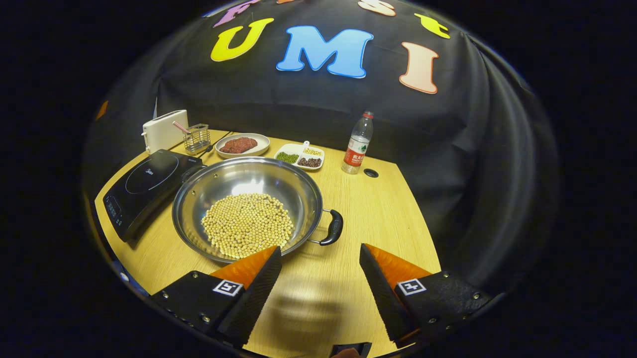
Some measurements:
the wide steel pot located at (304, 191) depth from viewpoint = 30.0 centimeters.
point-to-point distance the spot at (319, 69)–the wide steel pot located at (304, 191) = 51.8 centimeters.
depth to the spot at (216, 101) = 55.2 centimeters.
